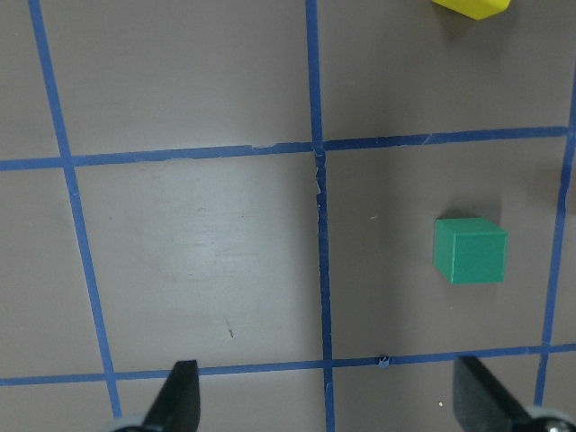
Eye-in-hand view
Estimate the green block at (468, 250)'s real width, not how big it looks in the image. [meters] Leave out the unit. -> 0.065
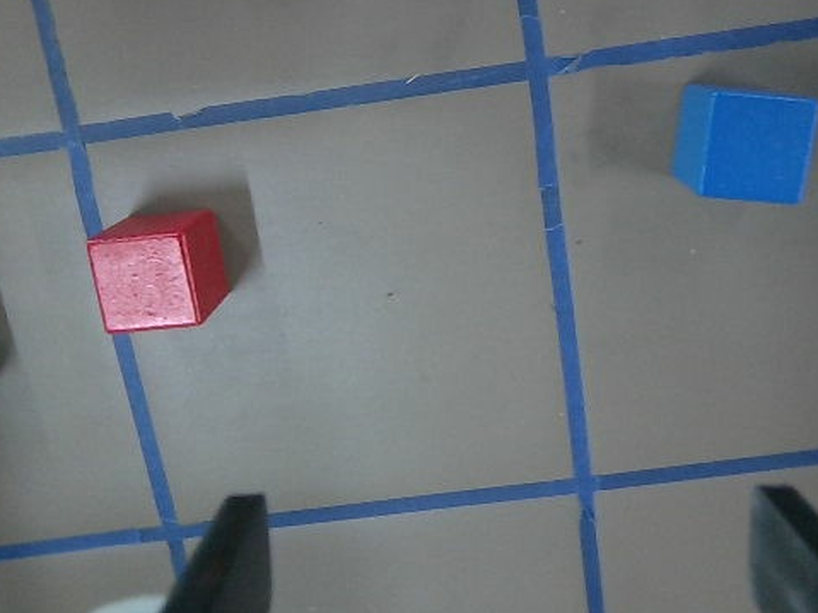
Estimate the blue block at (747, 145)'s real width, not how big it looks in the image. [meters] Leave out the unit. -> 0.066
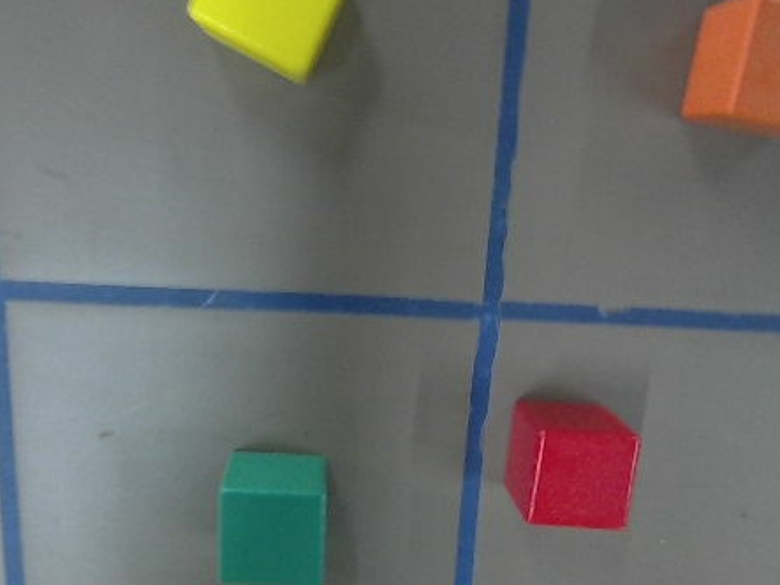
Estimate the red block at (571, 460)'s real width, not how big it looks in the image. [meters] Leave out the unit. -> 0.069
